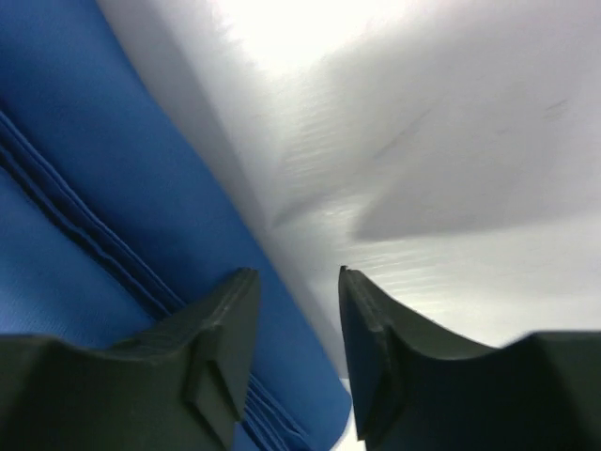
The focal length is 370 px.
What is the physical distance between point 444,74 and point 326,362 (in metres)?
0.137

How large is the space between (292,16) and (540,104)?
0.264ft

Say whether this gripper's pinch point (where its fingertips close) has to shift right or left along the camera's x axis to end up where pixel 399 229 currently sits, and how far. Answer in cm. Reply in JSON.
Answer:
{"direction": "right", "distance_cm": 4.4}

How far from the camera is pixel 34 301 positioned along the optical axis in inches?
3.60

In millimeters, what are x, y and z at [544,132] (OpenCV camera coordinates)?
(78, -29, 116)

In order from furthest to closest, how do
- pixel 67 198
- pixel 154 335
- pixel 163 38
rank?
pixel 163 38
pixel 67 198
pixel 154 335

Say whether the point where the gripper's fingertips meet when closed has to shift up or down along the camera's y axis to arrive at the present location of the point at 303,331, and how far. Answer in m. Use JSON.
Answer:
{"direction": "down", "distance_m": 0.031}

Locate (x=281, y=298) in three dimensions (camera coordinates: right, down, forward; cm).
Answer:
(-0.8, 3.2, 16.2)

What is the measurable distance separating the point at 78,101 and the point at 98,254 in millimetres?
45

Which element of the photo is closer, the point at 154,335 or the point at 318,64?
the point at 154,335

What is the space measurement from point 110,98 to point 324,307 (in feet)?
0.434

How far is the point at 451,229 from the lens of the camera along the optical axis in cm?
14.4

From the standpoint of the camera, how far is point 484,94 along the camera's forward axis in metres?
0.114

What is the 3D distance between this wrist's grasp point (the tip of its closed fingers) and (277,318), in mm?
24

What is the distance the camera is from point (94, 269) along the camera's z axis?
4.19 inches

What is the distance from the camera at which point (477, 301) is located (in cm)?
16.2

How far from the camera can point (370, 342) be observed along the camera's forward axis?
83 mm

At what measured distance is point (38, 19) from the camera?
0.100m

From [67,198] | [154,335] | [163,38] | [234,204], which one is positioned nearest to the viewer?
[154,335]

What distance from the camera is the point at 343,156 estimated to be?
0.137 m

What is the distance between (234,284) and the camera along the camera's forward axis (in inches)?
4.70

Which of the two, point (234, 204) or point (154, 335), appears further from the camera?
point (234, 204)

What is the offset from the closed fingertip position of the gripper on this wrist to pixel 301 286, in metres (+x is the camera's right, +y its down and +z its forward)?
(0.005, 0.012, 0.034)

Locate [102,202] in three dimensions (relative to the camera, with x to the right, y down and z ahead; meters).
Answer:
(-0.060, -0.007, 0.112)

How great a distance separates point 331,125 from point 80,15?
0.278 feet

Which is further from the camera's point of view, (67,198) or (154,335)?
(67,198)

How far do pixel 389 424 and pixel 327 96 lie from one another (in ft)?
0.325
